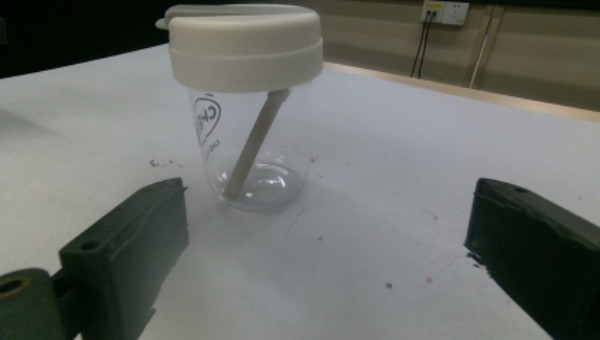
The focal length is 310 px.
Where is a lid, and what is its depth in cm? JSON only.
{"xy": [246, 47], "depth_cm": 13.4}
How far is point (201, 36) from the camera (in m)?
0.134
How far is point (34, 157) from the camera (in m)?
0.260
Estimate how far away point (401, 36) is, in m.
1.389
